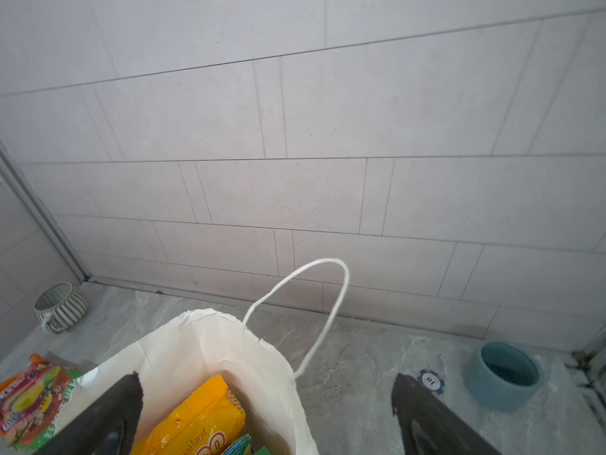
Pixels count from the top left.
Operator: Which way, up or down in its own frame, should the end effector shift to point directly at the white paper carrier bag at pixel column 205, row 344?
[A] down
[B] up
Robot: A
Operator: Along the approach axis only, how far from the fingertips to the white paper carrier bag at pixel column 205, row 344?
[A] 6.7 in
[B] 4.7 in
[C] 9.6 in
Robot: A
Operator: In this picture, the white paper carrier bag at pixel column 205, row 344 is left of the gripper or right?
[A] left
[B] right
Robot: A
